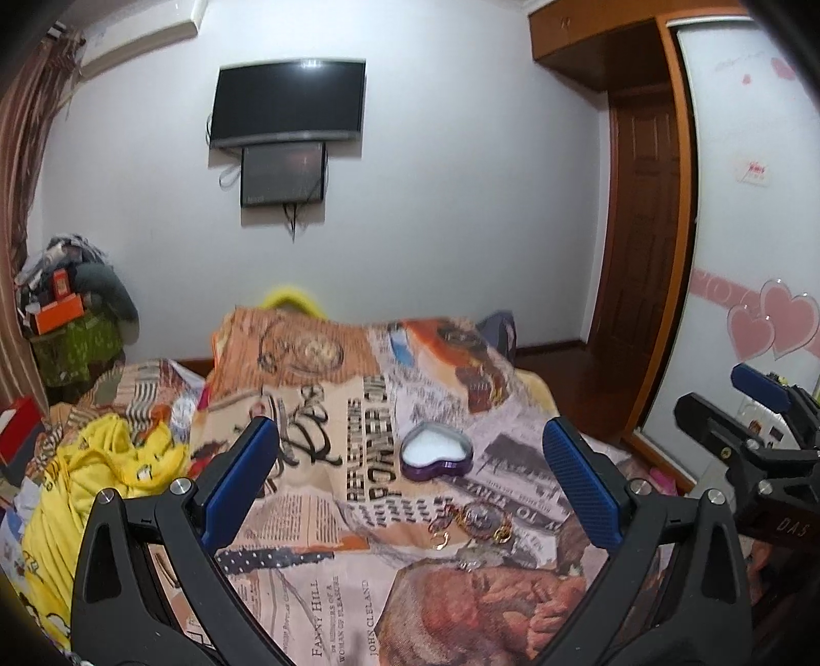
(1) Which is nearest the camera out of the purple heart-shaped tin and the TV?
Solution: purple heart-shaped tin
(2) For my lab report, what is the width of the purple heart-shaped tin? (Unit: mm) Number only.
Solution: 105
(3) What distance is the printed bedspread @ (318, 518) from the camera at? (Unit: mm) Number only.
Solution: 284
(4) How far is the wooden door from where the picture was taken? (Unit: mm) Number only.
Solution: 1582
